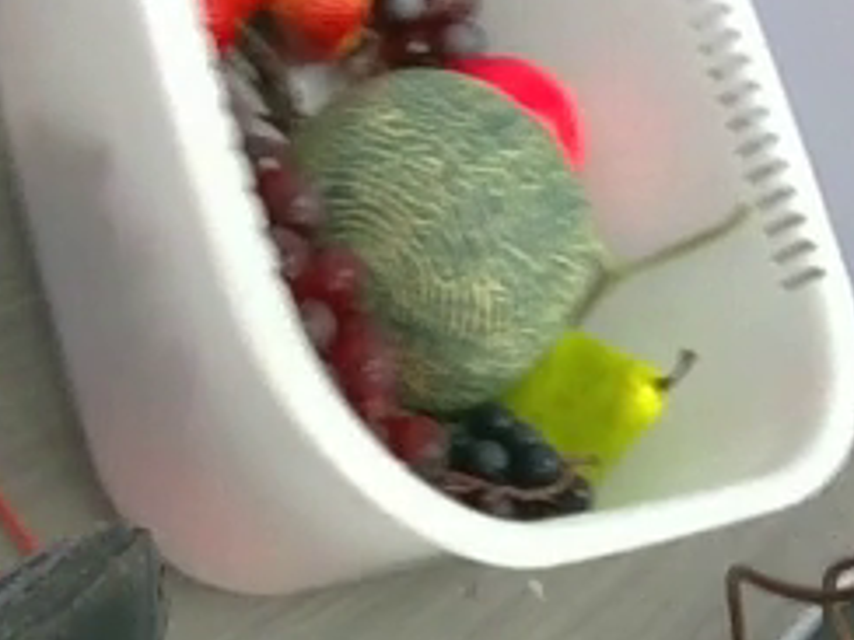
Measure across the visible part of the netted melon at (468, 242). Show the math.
Physical size ≈ 11.0 cm
Edges: (391, 73), (527, 369)
Size in the image = √((527 - 391)² + (369 - 73)²) = 326 px
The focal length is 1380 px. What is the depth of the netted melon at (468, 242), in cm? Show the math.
Distance = focal length × physical size / size in the image = 1380 × 11.0 / 326 = 46.6 cm
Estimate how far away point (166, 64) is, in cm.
33.8
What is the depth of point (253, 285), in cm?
33.2
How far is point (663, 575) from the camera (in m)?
0.636
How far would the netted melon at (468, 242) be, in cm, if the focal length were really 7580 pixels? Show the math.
Distance = focal length × physical size / size in the image = 7580 × 11.0 / 326 = 255.8 cm
